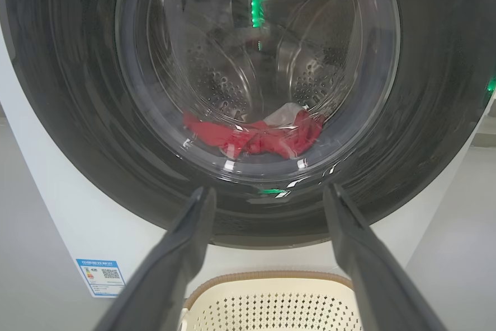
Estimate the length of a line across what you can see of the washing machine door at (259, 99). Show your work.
True size ≈ 48.1 cm
Edges: (27, 99), (487, 99)
Size in the image = 487 − 27 = 460 px
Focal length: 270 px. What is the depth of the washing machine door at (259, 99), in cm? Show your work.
Distance = focal length × true size ÷ size in the image = 270 × 48.1 ÷ 460 = 28.2 cm
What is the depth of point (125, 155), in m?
0.33
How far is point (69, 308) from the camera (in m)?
0.52
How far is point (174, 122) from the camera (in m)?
0.38
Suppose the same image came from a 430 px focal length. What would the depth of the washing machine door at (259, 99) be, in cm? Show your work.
Distance = focal length × true size ÷ size in the image = 430 × 48.1 ÷ 460 = 45.0 cm
